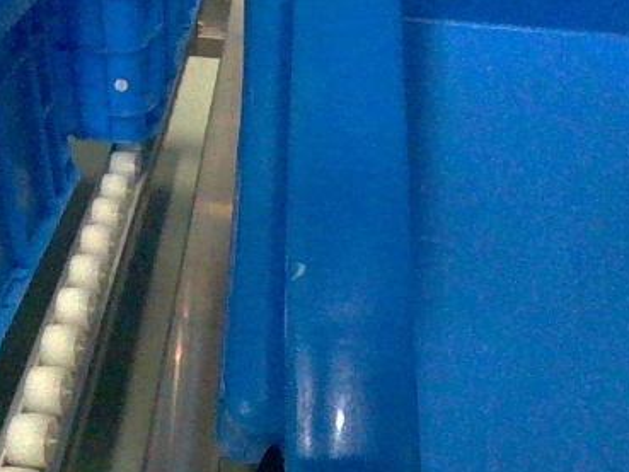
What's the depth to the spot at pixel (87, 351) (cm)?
43.7 cm

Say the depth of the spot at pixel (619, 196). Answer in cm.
29.1 cm

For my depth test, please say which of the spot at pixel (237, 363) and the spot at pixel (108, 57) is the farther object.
the spot at pixel (108, 57)

